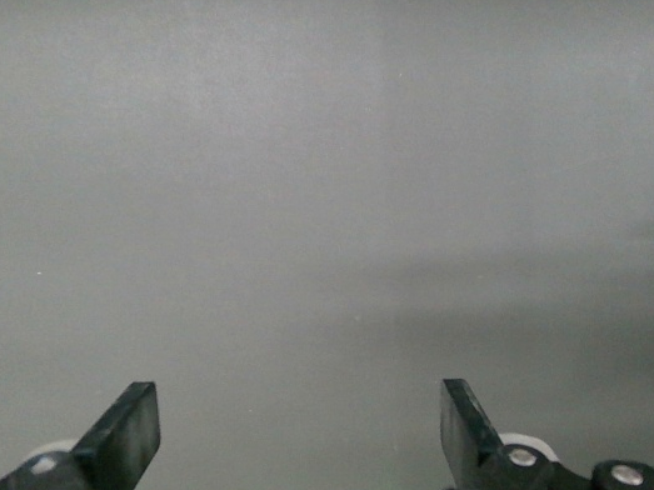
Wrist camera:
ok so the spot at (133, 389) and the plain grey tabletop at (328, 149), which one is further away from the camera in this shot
plain grey tabletop at (328, 149)
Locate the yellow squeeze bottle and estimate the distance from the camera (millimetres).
Not in this picture
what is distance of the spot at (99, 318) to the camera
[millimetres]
605
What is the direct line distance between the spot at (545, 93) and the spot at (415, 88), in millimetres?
150
